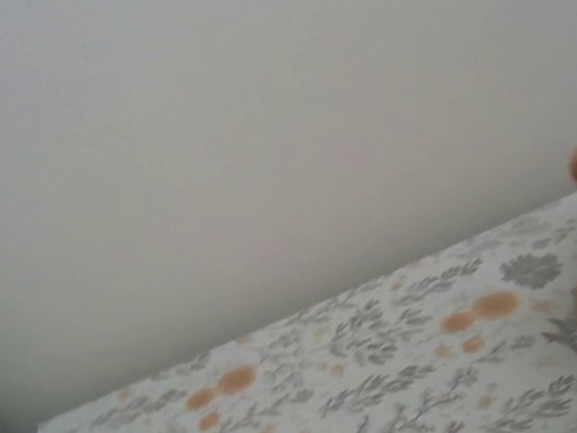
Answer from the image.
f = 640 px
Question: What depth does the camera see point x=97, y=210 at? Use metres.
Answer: 0.666 metres

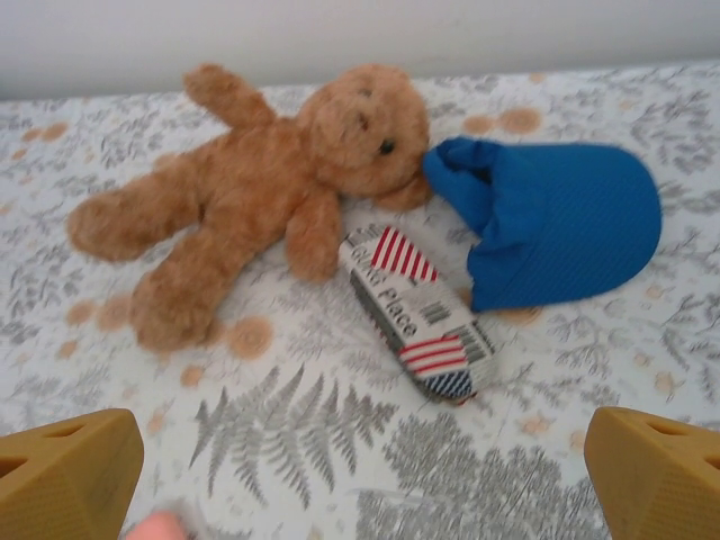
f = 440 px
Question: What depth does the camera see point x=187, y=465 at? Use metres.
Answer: 0.326 metres

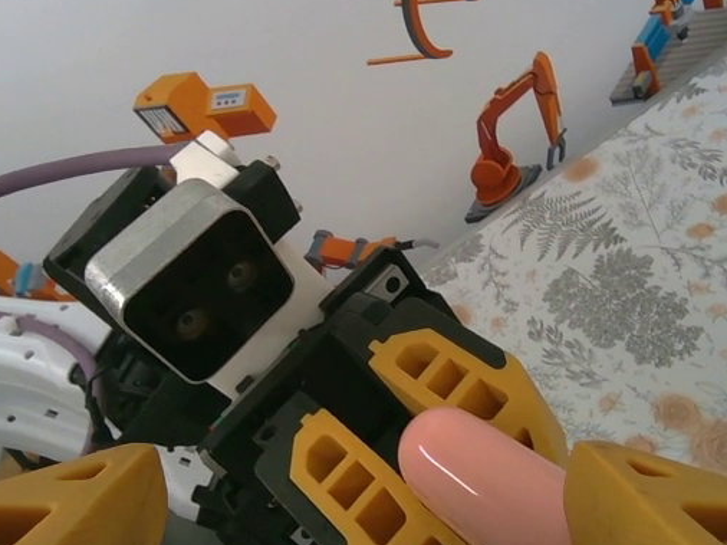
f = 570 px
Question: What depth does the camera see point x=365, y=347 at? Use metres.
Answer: 0.168 metres

